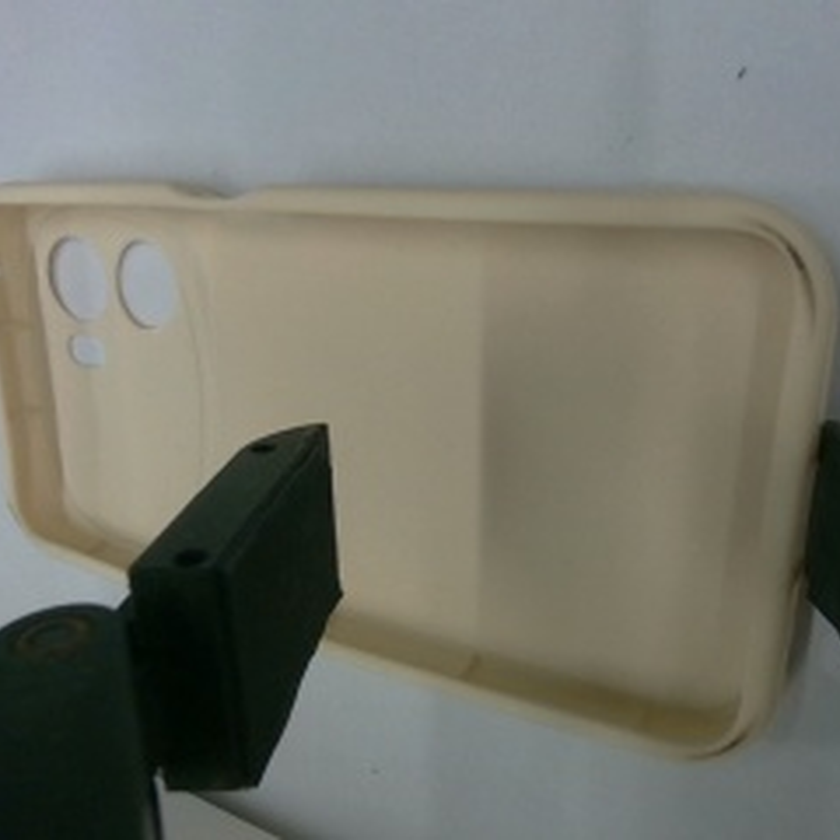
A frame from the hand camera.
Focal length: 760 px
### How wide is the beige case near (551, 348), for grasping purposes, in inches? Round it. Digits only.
3

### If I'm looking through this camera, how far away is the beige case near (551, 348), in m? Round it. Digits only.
0.12

